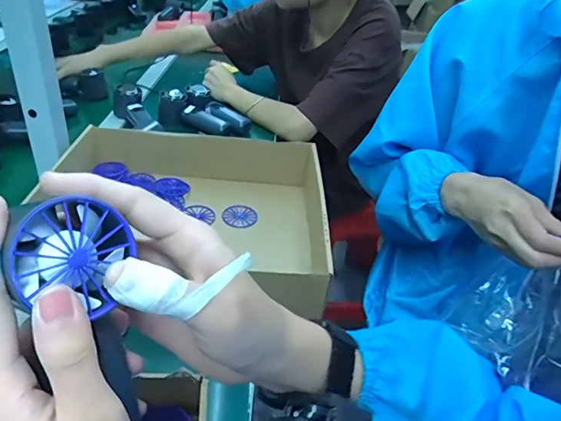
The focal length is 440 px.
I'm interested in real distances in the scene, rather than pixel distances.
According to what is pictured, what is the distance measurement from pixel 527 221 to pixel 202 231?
389mm

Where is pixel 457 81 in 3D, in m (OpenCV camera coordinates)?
(0.221, -0.163, 0.576)

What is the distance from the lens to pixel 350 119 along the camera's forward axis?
2.886 ft

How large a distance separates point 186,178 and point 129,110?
223 mm

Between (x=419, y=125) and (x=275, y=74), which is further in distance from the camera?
(x=275, y=74)

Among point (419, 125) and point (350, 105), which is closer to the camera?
point (419, 125)

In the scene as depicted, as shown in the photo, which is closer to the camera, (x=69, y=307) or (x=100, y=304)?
(x=69, y=307)

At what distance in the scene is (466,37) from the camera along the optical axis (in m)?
0.563

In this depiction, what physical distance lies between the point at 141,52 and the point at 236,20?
0.224 meters

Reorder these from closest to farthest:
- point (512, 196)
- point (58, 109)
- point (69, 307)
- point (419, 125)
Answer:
point (69, 307) < point (512, 196) < point (58, 109) < point (419, 125)

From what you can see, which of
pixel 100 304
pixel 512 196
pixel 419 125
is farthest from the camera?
pixel 419 125

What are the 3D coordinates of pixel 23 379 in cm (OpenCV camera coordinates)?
(-9.7, 6.4, 15.5)

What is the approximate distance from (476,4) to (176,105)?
51.8 centimetres

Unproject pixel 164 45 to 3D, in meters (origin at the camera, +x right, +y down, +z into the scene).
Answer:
(-0.263, -0.373, 0.970)

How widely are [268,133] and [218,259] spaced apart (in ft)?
2.223

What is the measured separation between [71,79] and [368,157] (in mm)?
642

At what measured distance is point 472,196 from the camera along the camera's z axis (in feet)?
1.737

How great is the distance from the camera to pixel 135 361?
0.216 metres

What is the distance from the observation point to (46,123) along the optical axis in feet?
1.841

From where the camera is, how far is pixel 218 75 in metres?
0.943

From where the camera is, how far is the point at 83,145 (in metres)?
0.658

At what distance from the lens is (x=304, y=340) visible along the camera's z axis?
0.246 meters

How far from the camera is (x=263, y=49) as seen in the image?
0.984 metres
